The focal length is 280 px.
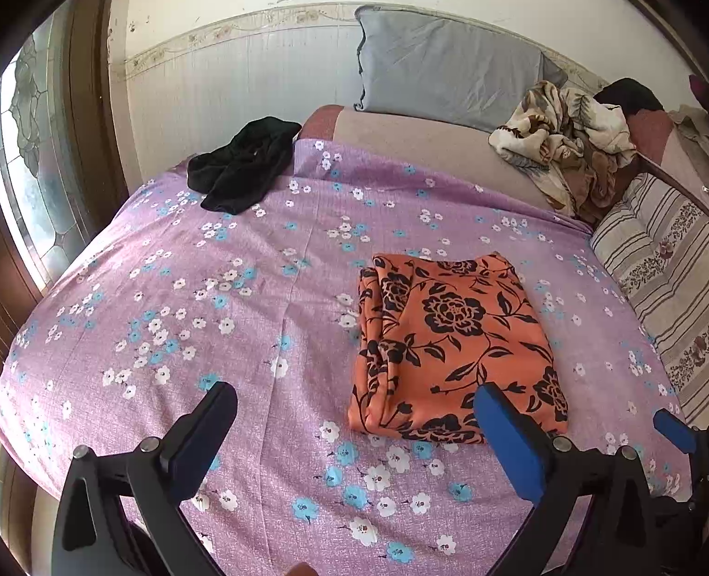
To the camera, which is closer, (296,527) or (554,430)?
(296,527)

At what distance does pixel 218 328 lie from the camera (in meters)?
0.332

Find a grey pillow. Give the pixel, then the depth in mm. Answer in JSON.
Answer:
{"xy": [446, 71], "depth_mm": 580}

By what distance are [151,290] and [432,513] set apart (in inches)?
19.21

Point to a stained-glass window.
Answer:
(29,149)

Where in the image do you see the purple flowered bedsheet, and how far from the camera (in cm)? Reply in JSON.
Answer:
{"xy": [245, 309], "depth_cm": 35.8}

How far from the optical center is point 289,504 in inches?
7.28

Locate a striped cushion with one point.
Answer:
(667,282)

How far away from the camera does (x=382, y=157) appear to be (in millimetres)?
598

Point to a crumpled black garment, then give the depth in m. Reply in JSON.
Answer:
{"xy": [245, 167], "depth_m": 0.588}

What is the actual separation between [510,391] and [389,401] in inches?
4.89

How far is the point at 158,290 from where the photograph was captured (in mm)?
377

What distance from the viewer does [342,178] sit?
25.05 inches

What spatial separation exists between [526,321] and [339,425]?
0.261m

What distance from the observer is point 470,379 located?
247 millimetres

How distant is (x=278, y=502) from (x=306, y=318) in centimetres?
22.4

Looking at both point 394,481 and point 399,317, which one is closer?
point 394,481

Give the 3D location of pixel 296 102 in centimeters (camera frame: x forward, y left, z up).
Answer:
(78.5, 19.1, 62.4)

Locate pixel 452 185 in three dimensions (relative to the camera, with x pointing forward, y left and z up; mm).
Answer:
(602, -229, 241)

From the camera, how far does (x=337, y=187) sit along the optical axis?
629 mm

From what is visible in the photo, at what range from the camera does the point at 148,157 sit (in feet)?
2.960

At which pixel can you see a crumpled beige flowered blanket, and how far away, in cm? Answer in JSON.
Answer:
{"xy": [570, 144], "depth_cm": 54.1}

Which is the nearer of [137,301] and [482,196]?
[137,301]
